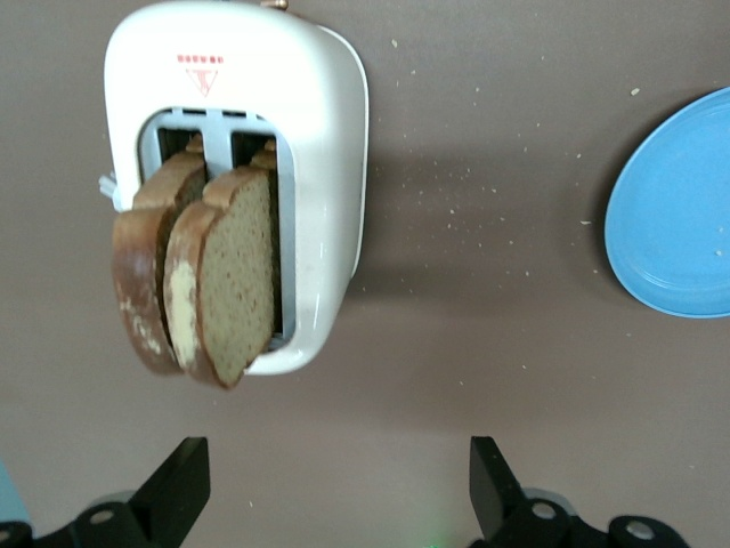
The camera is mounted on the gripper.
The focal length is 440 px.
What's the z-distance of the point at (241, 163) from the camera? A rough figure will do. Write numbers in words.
Ten inches.
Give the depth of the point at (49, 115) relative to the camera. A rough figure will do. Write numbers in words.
Sixteen inches.
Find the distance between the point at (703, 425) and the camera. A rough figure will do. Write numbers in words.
Nineteen inches.
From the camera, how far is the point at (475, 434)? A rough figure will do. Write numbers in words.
Twenty inches.
